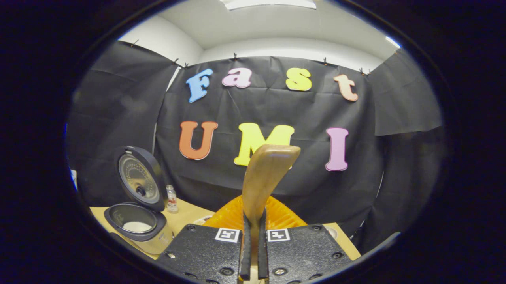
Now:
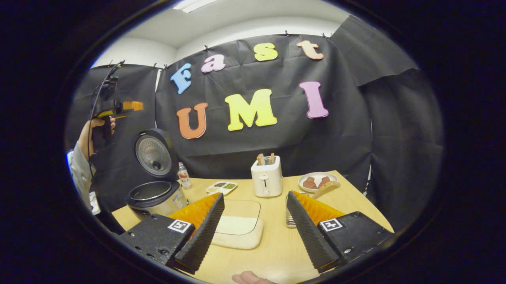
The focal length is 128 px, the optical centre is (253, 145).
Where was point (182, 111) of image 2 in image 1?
[187, 124]
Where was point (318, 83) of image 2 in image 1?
[346, 131]
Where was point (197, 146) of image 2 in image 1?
[194, 169]
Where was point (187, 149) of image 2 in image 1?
[182, 168]
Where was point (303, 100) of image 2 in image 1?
[325, 148]
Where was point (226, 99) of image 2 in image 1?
[240, 126]
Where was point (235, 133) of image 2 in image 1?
[240, 168]
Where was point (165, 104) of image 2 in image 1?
[171, 109]
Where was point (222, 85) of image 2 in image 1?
[240, 107]
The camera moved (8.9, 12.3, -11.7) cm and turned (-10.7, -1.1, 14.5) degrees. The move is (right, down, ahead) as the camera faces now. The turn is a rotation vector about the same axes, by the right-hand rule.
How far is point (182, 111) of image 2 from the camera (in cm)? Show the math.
In image 1: (187, 124)
Lens distortion: too large to triangulate
Depth ≈ 92.8 cm
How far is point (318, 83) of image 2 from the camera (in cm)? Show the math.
In image 1: (346, 131)
Lens distortion: too large to triangulate
Depth ≈ 74.5 cm
